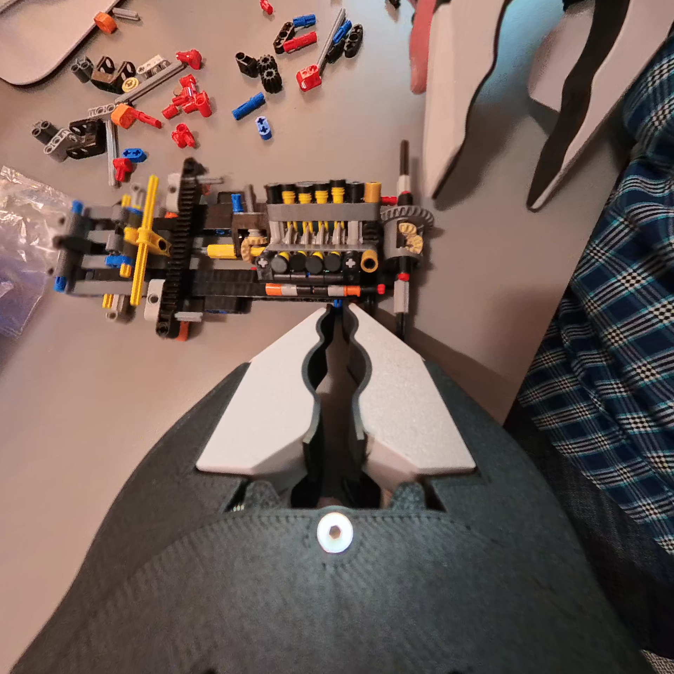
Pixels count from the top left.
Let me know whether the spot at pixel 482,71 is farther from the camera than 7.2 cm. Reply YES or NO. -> YES
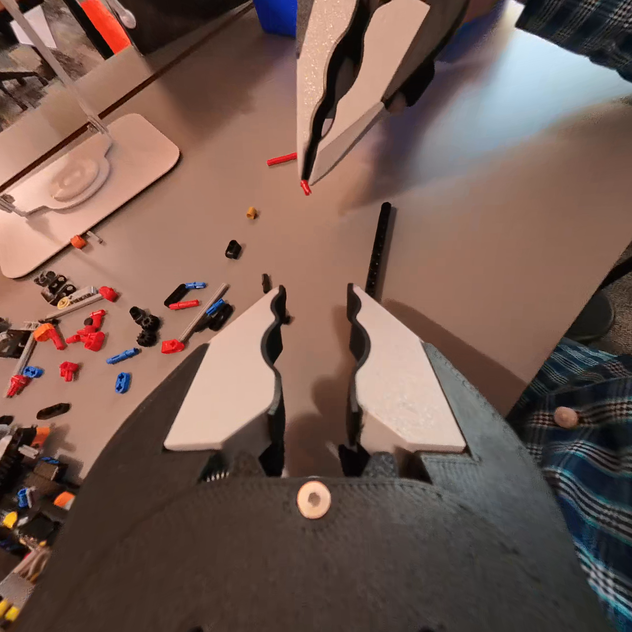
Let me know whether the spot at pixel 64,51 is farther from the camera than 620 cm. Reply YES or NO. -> NO
